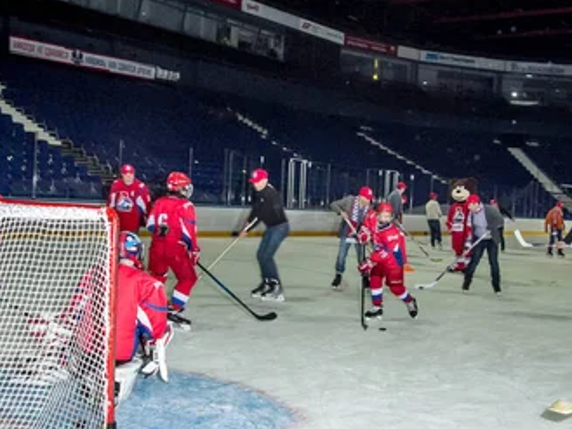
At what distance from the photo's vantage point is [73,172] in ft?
56.3

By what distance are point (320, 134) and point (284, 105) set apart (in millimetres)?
1860

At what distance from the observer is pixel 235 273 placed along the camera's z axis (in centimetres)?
1083

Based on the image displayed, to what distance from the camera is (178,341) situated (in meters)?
5.77

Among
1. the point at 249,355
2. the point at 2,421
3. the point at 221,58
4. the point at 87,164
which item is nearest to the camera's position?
the point at 2,421

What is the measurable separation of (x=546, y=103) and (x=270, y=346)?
31.5 meters

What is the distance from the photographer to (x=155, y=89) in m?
23.4

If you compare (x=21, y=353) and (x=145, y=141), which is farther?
(x=145, y=141)

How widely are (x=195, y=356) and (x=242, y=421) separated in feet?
5.21

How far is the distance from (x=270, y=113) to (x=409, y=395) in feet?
74.9

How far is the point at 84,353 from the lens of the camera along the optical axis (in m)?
3.49

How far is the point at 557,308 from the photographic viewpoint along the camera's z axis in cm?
842

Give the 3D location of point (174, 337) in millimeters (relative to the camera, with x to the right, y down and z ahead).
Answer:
(-869, 970, 5903)

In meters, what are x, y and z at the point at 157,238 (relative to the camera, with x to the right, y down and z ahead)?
(-1.08, 0.21, 6.39)

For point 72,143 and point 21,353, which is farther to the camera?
point 72,143

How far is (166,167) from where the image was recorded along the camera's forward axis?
64.7 ft

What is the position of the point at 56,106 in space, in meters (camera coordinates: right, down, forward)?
(-5.89, -2.77, 19.69)

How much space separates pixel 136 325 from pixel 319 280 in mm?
6320

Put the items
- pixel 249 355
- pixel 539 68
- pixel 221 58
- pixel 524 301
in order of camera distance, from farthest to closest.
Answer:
pixel 539 68 → pixel 221 58 → pixel 524 301 → pixel 249 355

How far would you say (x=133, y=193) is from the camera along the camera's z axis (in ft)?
27.6

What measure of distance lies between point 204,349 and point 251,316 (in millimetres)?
1589

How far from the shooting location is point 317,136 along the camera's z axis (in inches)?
1062

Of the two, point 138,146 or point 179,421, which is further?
point 138,146
